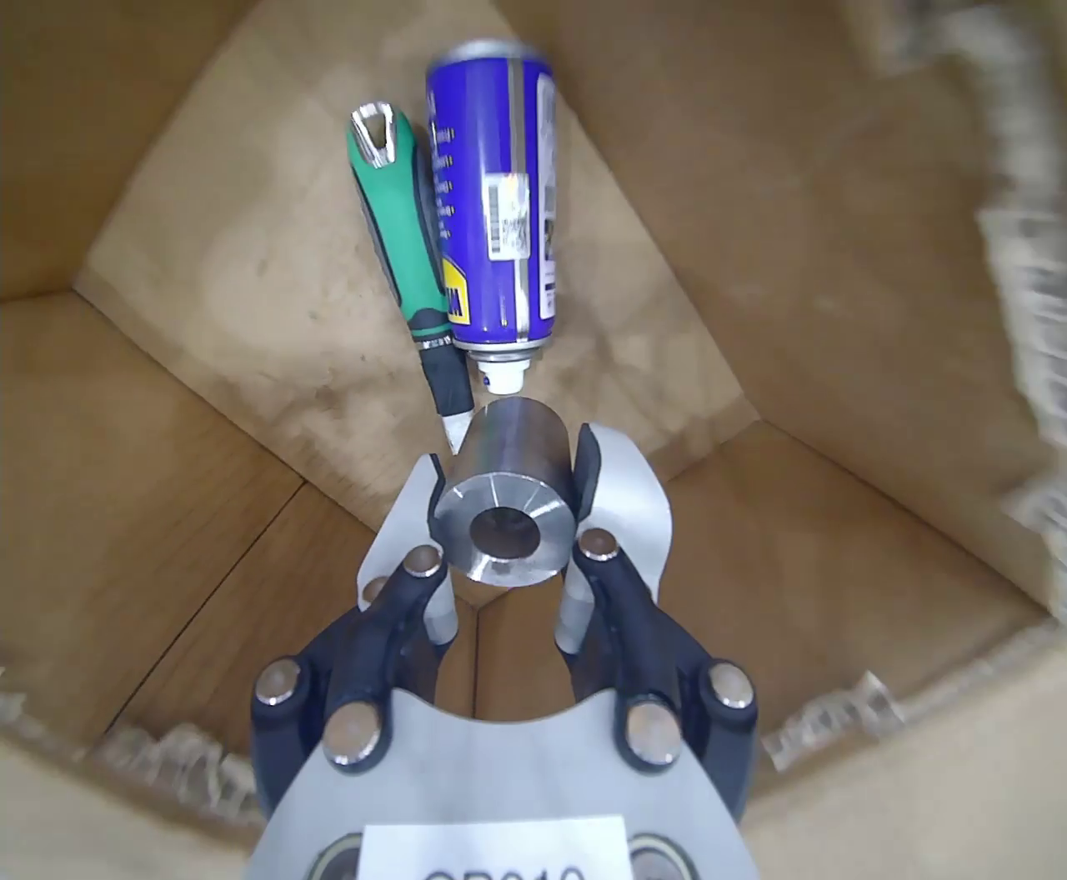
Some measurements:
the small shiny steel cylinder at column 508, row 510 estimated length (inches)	2.3
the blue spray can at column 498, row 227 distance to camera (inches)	5.6
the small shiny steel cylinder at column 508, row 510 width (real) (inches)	1.3
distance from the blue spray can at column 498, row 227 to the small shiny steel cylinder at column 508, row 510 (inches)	4.0
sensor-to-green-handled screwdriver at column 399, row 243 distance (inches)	6.3
